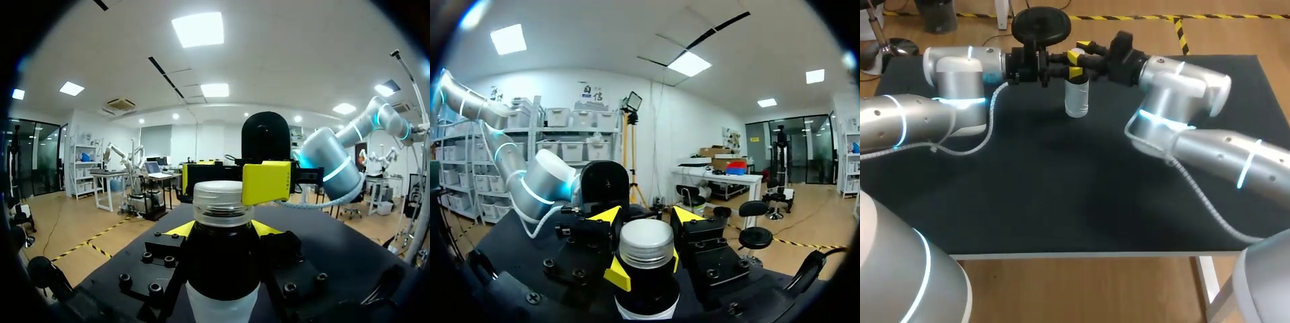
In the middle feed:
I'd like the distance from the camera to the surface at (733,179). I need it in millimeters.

1491 millimeters from the camera.

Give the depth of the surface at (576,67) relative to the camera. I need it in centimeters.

Somewhere near 188.4 centimeters.

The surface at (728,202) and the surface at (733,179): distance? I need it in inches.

They're about 51.2 inches apart.

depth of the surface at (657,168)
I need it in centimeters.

Roughly 261.1 centimeters.

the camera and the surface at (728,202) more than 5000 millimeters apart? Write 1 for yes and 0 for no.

0

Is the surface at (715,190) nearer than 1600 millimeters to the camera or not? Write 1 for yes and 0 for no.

0

